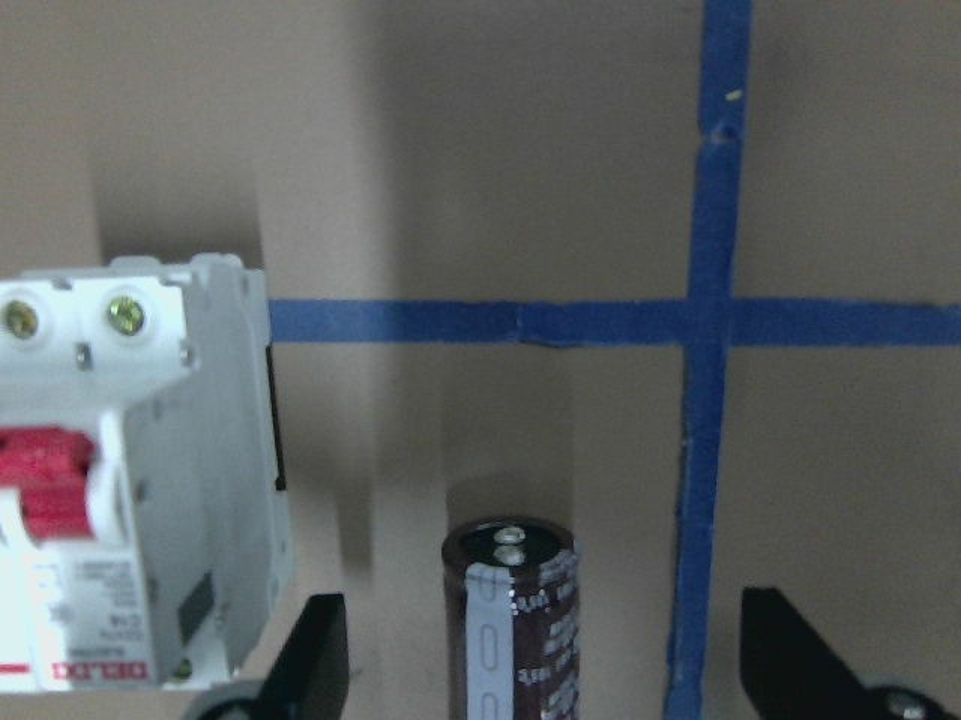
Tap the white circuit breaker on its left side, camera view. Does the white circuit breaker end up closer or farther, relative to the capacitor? closer
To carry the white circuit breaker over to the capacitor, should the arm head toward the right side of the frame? yes
